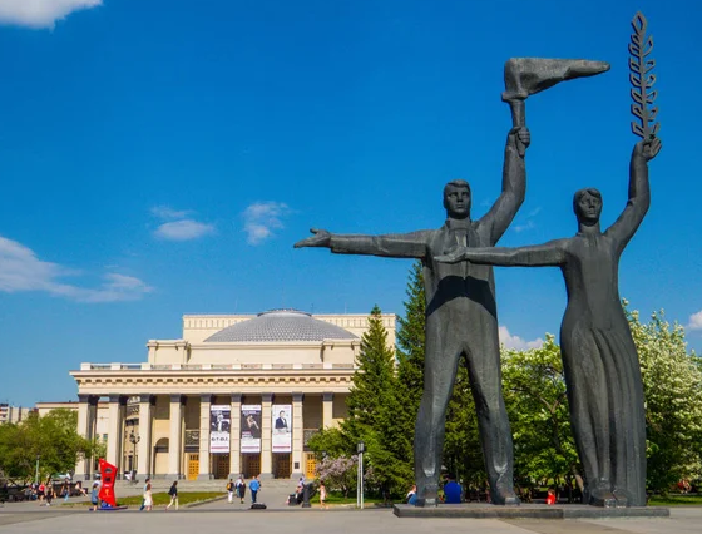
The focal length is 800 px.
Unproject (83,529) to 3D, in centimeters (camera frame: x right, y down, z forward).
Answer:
(-371, 364, 1111)

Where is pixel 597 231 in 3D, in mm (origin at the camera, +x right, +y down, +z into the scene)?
(4100, -594, 13366)

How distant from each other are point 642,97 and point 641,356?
788 inches

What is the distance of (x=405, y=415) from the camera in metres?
39.8

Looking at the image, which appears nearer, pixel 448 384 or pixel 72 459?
pixel 448 384

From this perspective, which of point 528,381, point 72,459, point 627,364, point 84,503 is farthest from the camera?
point 72,459

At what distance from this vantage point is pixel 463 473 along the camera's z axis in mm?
39133

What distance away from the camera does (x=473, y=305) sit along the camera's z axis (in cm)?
1329

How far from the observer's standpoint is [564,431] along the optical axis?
34.9 meters

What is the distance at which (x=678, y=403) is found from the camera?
102ft

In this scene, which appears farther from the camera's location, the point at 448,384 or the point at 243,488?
the point at 243,488

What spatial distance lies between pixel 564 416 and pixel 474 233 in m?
23.4

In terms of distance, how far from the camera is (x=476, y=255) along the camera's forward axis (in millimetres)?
12409

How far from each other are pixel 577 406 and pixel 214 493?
178 feet

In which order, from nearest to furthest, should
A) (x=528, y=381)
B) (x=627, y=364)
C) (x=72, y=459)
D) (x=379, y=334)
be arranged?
(x=627, y=364)
(x=528, y=381)
(x=379, y=334)
(x=72, y=459)

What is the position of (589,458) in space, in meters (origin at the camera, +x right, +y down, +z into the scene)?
(3.79, 3.03, 12.73)

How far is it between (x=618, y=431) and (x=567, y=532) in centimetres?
332

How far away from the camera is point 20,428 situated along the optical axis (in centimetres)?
7720

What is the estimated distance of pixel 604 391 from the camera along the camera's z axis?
12819 mm

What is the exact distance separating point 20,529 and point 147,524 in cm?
178

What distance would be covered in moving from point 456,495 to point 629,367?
5747 millimetres

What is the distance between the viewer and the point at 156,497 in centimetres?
5004

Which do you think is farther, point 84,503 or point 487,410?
point 84,503
